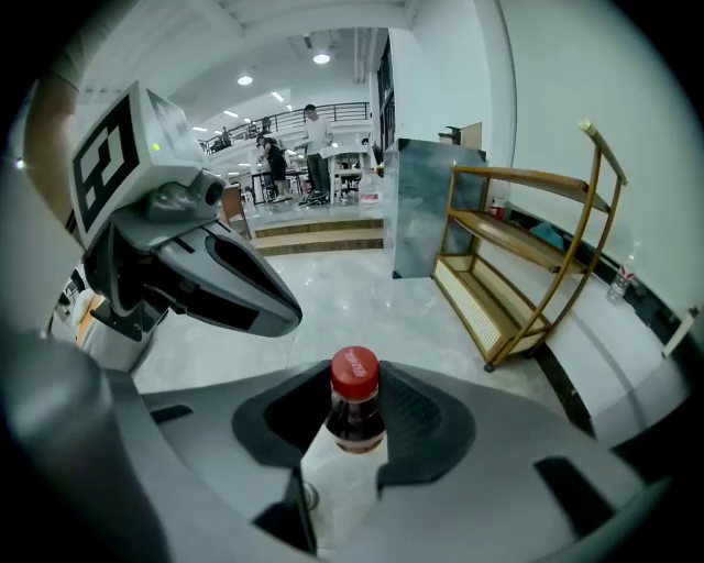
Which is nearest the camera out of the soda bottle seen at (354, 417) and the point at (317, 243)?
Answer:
I'd say the soda bottle seen at (354, 417).
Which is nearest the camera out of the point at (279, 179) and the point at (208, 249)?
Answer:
I'd say the point at (208, 249).
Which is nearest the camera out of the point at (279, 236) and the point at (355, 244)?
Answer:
I'd say the point at (355, 244).
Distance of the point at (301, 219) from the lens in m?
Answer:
I'd say 1.99 m.
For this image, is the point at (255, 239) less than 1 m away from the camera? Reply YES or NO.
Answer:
NO
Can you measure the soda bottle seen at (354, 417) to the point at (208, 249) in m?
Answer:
0.14 m or so.
